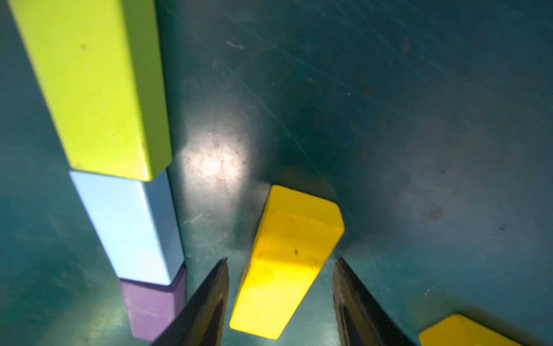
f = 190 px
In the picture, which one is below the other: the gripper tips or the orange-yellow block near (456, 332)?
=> the orange-yellow block near (456, 332)
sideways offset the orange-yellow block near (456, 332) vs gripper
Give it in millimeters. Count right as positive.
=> +99
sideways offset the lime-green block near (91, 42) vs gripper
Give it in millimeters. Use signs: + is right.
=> -49
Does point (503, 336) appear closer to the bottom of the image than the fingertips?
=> yes
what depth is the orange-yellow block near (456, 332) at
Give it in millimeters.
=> 107
